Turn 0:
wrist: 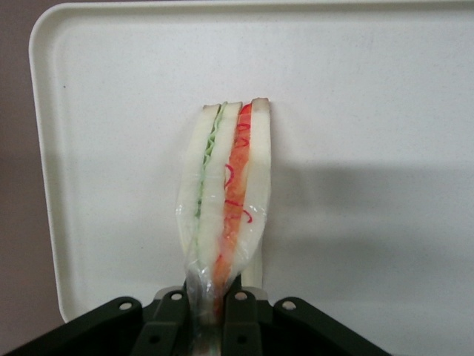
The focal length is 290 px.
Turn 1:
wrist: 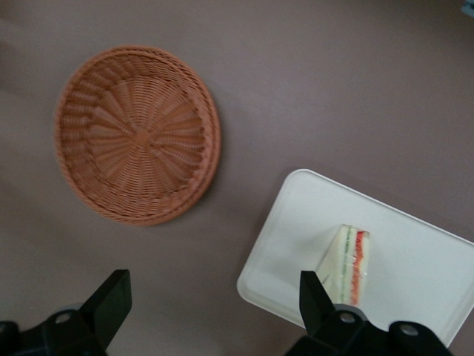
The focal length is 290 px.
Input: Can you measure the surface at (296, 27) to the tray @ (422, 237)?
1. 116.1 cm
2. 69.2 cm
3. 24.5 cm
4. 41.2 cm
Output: 4.
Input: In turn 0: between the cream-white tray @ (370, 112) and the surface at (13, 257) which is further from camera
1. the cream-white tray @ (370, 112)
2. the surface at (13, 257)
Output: 2.
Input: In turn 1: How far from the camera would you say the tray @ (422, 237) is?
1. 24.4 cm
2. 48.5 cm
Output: 2.
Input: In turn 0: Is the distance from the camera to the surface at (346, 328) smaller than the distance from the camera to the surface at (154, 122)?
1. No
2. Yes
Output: 2.
